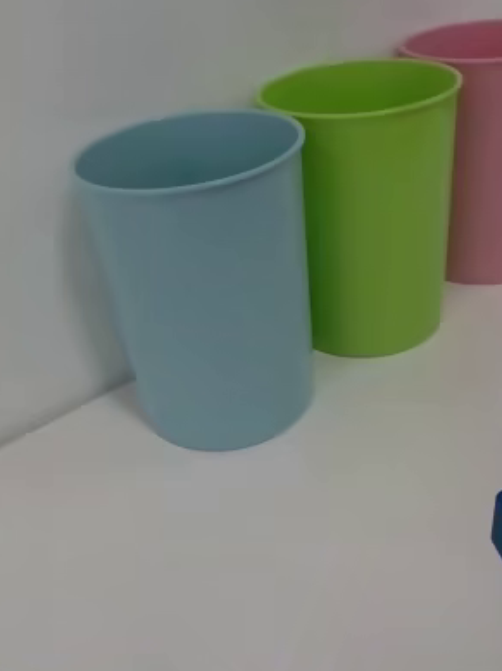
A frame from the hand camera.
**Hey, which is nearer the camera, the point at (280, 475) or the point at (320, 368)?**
The point at (280, 475).

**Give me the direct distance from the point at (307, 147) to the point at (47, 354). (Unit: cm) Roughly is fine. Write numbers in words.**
Twenty-seven centimetres.

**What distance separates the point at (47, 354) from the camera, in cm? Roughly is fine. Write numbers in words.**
Fifty-seven centimetres.

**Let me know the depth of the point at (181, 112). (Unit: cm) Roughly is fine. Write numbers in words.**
Fifty-three centimetres.

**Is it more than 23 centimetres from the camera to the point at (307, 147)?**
Yes.

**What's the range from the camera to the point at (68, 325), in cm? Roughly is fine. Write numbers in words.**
Fifty-seven centimetres.

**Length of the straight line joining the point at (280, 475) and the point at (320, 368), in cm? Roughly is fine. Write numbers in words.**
Thirteen centimetres.

